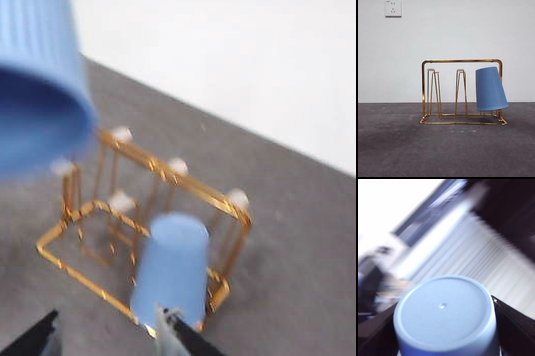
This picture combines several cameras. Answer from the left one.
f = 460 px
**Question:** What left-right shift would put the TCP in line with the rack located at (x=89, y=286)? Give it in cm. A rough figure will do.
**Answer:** Maybe 3 centimeters left.

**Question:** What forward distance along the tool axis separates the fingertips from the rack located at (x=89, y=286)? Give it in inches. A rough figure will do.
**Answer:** About 15 inches along the axis.

